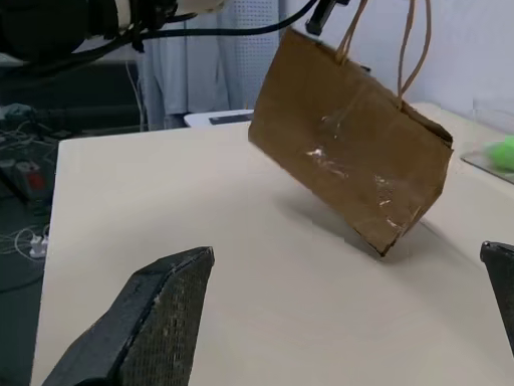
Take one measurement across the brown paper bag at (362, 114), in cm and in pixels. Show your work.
Actual size ≈ 20.3 cm
Edges: (281, 43), (443, 184)
Size in pixels = sqrt((443 - 281)^2 + (184 - 43)^2) = 215 px
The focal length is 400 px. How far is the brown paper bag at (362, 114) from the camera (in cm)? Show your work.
Depth = focal length * actual size / size in pixels = 400 * 20.3 / 215 = 37.8 cm
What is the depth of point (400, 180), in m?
0.363
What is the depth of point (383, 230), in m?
0.379
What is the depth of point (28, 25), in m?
0.247
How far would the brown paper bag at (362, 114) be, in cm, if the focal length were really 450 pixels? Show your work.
Depth = focal length * actual size / size in pixels = 450 * 20.3 / 215 = 42.5 cm
